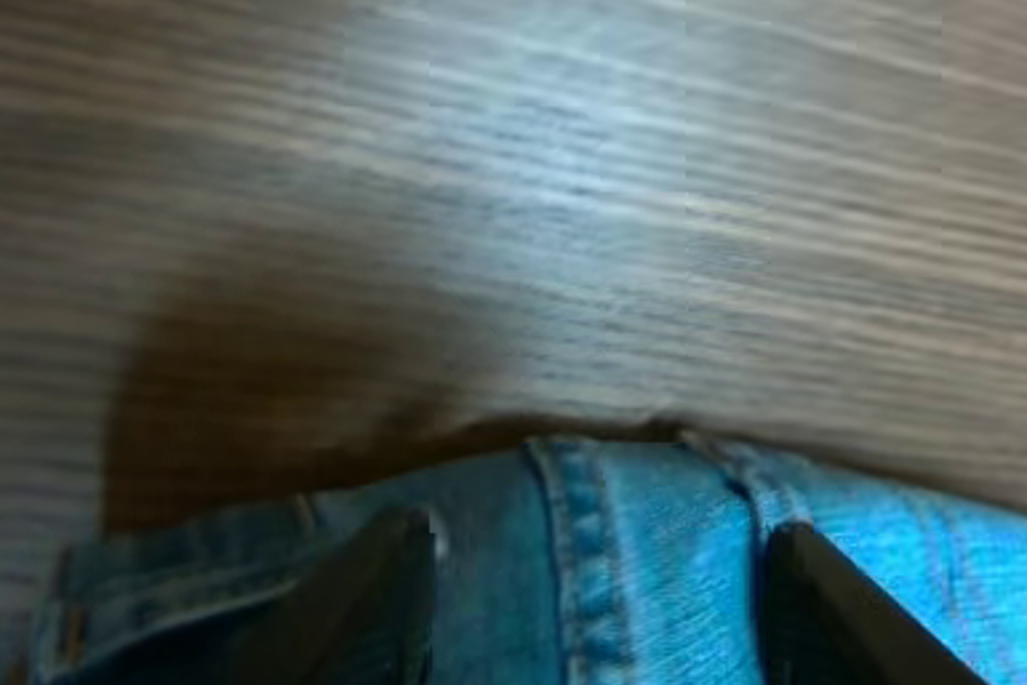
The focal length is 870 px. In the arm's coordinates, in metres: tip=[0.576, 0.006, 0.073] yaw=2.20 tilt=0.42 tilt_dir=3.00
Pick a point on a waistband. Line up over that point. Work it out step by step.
Waistband: at (628, 486)
Where the gripper would land: (481, 360)
Gap right in the image ~ 0.019 m
Gap up in the image ~ -0.014 m
Image right, in the arm's axes = (cos(yaw), sin(yaw)) = (cos(2.20), sin(2.20)) = (-0.589, 0.808)
Image up, in the arm's axes = (-sin(yaw), cos(yaw)) = (-0.808, -0.589)
Move = gap right * image right + gap up * image up = 0.019 * (-0.589, 0.808) + (-0.014) * (-0.808, -0.589) = (0.000, 0.024) m
New position = tip + move = (0.576, 0.006) + (0.000, 0.024) = (0.576, 0.030) m
Length of the move = sqrt(0.000**2 + 0.024**2) = 0.024 m
Already lined up (within 0.02 m)? 0.024 >= 0.02, so no
